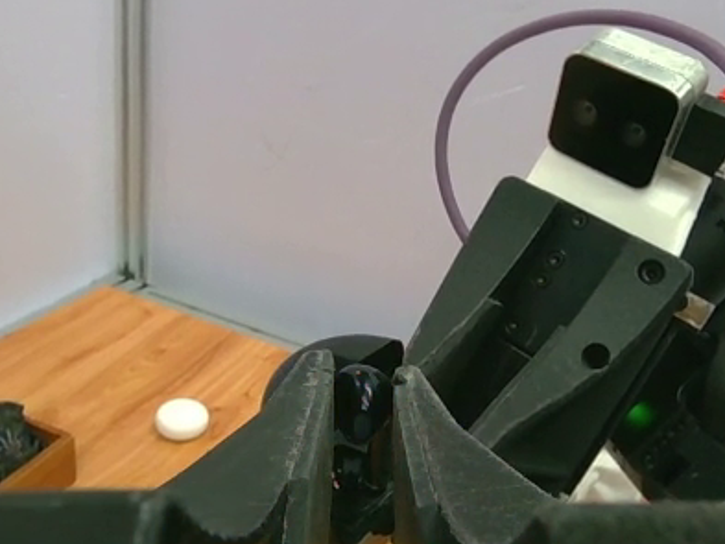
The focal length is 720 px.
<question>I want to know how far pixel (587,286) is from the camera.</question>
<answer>Looks like 9.3 in.</answer>
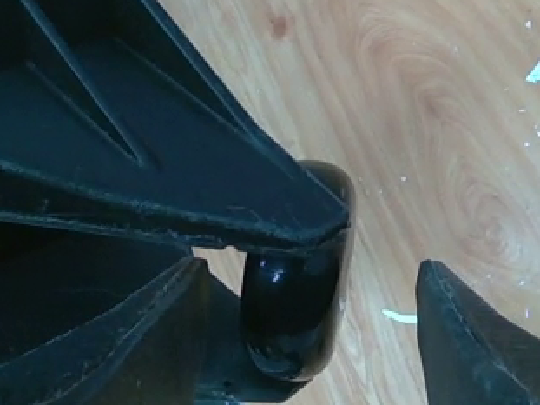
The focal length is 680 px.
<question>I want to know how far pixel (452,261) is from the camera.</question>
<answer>Looks like 12.9 in.</answer>
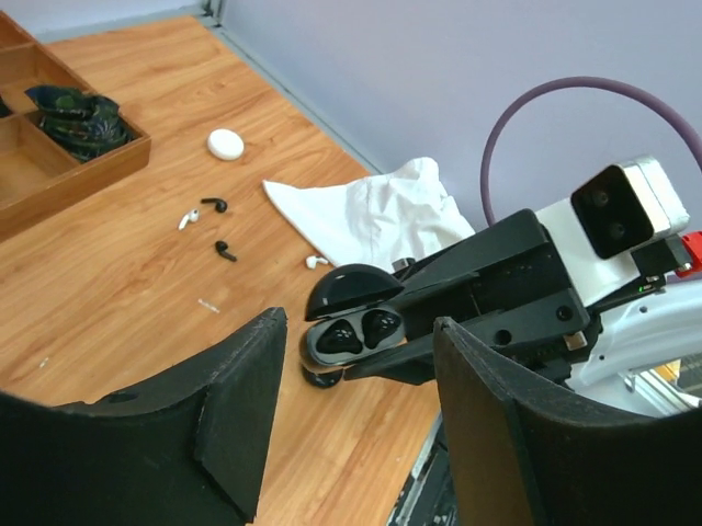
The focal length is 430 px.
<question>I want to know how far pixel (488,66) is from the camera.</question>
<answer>Looks like 25.2 in.</answer>
